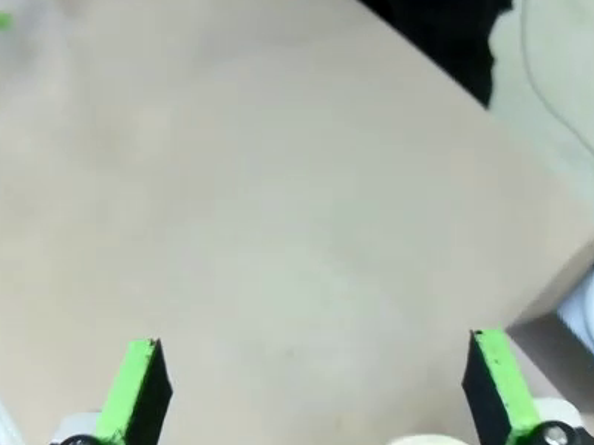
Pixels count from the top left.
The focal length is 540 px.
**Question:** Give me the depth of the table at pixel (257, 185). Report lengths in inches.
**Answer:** approximately 21.1 inches

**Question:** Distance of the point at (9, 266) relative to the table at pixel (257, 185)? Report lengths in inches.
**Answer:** approximately 11.9 inches

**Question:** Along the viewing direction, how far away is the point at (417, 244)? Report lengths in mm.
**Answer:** approximately 497 millimetres

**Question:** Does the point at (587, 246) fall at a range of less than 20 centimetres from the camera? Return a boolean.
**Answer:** false

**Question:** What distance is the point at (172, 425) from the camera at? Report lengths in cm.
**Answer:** approximately 48.3 centimetres

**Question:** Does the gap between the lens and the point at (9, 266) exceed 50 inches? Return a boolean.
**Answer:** false

